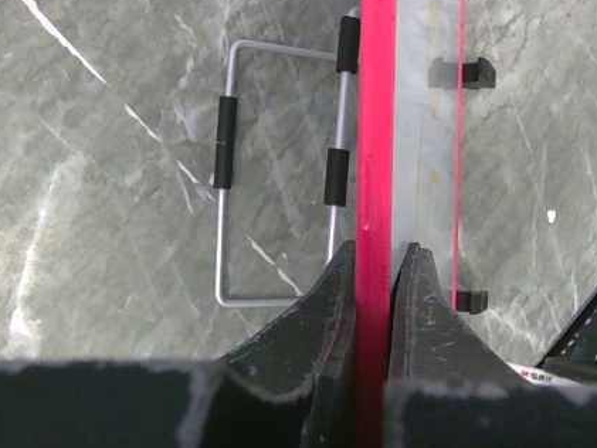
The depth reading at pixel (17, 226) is 13 inches.
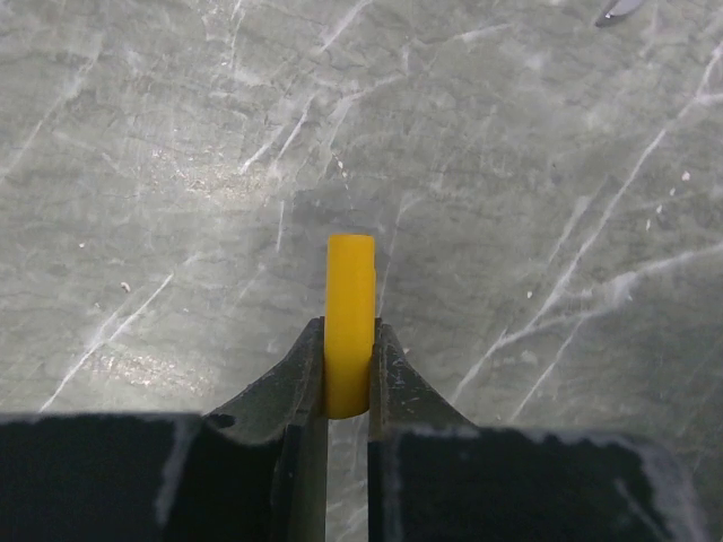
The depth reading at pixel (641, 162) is 9 inches.
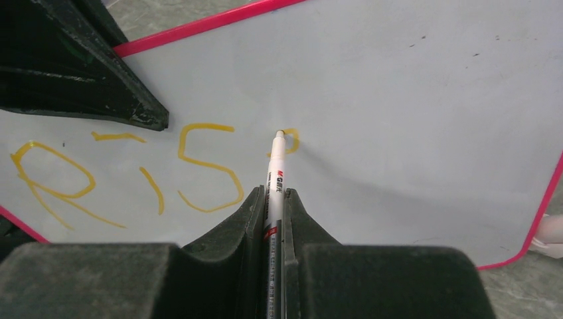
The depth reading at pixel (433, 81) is 7 inches.
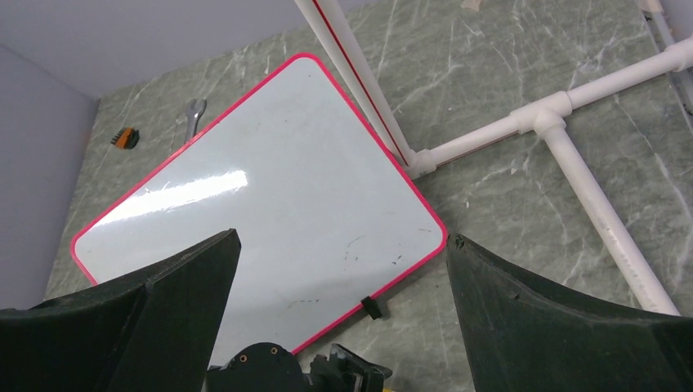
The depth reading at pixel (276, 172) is 17 inches.
